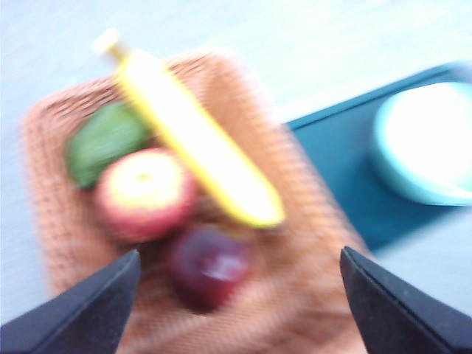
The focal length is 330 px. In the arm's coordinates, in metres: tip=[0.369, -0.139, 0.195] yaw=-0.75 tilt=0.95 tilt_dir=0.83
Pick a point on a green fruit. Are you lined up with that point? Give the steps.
Green fruit: pixel (107, 141)
Spot straight below the gripper: (244, 335)
Offset right in the image: about -0.111 m
Offset up in the image: about 0.133 m
Image right, in the arm's axes = (cos(yaw), sin(yaw)) = (cos(-0.75), sin(-0.75)) = (0.732, -0.682)
Image up, in the arm's axes = (-sin(yaw), cos(yaw)) = (0.682, 0.732)
Move = offset right * image right + offset up * image up = -0.111 * (0.732, -0.682) + 0.133 * (0.682, 0.732) = (0.009, 0.173) m
Target = tip + move = (0.369, -0.139) + (0.009, 0.173) = (0.378, 0.034) m
Length of the move = sqrt(0.009^2 + 0.173^2) = 0.173 m
Lined up (within 0.02 m)? 0.173 >= 0.02, so no
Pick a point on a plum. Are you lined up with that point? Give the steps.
Plum: pixel (209, 265)
Spot straight below the gripper: (244, 335)
Offset right in the image: about -0.022 m
Offset up in the image: about 0.031 m
Image right, in the arm's axes = (cos(yaw), sin(yaw)) = (cos(-0.75), sin(-0.75)) = (0.732, -0.682)
Image up, in the arm's axes = (-sin(yaw), cos(yaw)) = (0.682, 0.732)
Move = offset right * image right + offset up * image up = -0.022 * (0.732, -0.682) + 0.031 * (0.682, 0.732) = (0.005, 0.038) m
Target = tip + move = (0.369, -0.139) + (0.005, 0.038) = (0.374, -0.101) m
Length of the move = sqrt(0.005^2 + 0.038^2) = 0.038 m
Lined up (within 0.02 m)? 0.038 >= 0.02, so no
